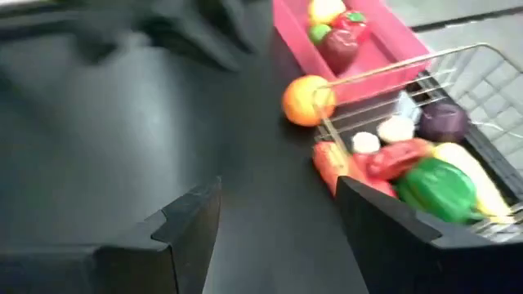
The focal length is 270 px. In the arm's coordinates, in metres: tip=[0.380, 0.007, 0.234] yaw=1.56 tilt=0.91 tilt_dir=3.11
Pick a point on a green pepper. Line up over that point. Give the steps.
Green pepper: pixel (436, 188)
Spot straight below the gripper: (262, 267)
Offset right in the image ≈ 0.197 m
Offset up in the image ≈ 0.076 m
Image right, in the arm's axes = (cos(yaw), sin(yaw)) = (cos(1.56), sin(1.56)) = (0.011, 1.000)
Image up, in the arm's axes = (-sin(yaw), cos(yaw)) = (-1.000, 0.011)
Move = offset right · image right + offset up · image up = 0.197 · (0.011, 1.000) + 0.076 · (-1.000, 0.011) = (-0.074, 0.198) m
Target = tip + move = (0.380, 0.007) + (-0.074, 0.198) = (0.306, 0.205) m
Distance to move = √((-0.074)² + 0.198²) = 0.211 m
Lined up before the move (within 0.02 m)? 0.211 ≥ 0.02, so no
